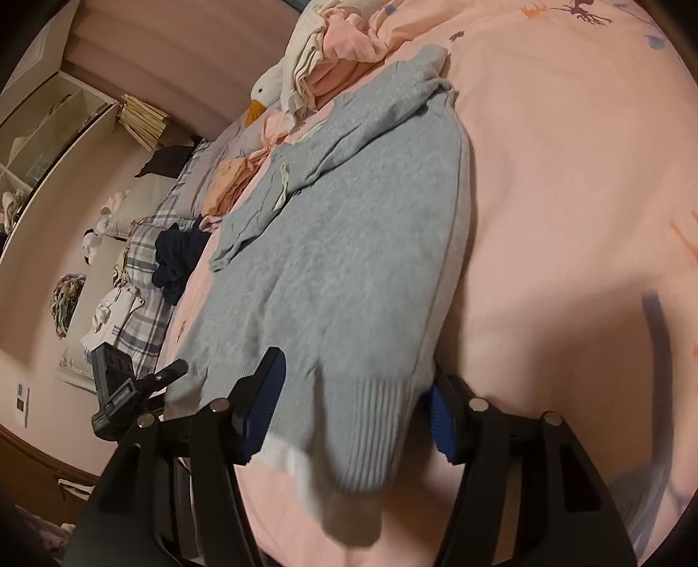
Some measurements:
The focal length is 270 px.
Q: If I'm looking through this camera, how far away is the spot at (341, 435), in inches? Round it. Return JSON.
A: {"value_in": 4}
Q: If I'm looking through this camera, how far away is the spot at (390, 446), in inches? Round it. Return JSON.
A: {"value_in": 3}
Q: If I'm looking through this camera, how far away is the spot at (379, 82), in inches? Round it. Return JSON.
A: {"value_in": 11}
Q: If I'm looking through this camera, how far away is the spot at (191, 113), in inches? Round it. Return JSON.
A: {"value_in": 47}
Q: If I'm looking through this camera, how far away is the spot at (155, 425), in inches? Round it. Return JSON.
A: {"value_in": 2}
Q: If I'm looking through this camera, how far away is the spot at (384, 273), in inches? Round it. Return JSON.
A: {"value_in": 5}
